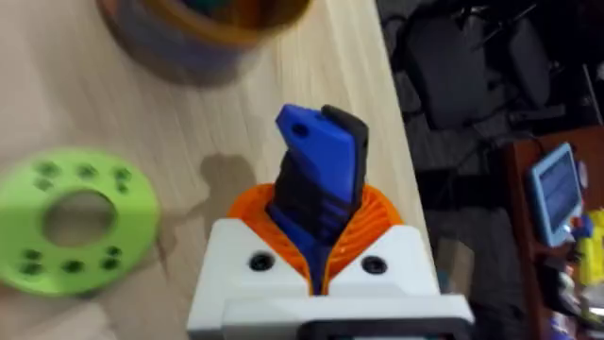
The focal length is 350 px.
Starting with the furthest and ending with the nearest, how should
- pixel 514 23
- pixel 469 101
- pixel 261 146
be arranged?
pixel 514 23 → pixel 469 101 → pixel 261 146

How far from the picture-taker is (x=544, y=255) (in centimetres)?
107.1

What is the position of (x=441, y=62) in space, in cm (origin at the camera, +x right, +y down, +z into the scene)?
(61.3, -46.5, 156.8)

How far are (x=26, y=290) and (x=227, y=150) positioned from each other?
15.8 centimetres

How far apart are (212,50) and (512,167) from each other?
39.45 inches

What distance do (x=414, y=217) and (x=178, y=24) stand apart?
357 millimetres

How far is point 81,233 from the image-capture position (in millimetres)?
223

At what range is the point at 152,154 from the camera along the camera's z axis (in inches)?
10.11

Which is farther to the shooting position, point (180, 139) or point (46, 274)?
point (180, 139)

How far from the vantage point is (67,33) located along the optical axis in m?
0.23

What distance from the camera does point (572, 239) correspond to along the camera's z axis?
47.87 inches

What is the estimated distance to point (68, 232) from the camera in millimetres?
219

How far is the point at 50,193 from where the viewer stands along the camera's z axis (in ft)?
0.66

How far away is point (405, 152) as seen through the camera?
44.3 cm

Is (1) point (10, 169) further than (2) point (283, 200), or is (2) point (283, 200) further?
(1) point (10, 169)

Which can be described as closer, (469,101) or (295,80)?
(295,80)

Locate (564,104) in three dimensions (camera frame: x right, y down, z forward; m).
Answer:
(2.321, -0.545, 3.091)

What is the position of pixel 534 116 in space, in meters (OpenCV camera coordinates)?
(2.205, -0.468, 3.327)

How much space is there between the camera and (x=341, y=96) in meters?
0.38

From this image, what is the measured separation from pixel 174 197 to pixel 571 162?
52.88 inches

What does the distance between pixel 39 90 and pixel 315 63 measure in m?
0.24

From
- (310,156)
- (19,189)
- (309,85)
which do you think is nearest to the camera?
(310,156)

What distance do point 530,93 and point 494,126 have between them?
1.04 m
